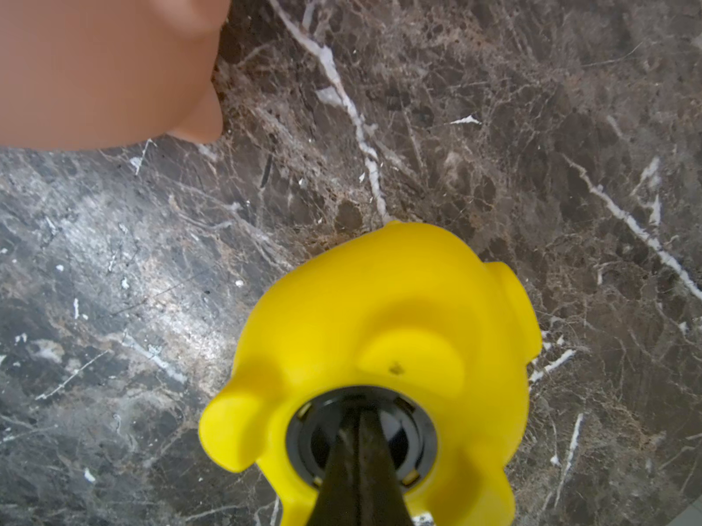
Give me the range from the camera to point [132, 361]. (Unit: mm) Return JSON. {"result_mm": 168}
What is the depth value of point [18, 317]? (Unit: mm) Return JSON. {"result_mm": 155}
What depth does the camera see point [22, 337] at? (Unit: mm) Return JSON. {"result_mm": 157}
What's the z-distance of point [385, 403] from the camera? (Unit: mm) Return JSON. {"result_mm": 86}
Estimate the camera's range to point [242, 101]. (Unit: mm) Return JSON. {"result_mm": 148}
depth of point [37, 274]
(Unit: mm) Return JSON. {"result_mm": 152}
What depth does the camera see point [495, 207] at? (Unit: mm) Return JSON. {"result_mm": 180}
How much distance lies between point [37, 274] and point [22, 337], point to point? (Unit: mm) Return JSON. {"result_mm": 34}
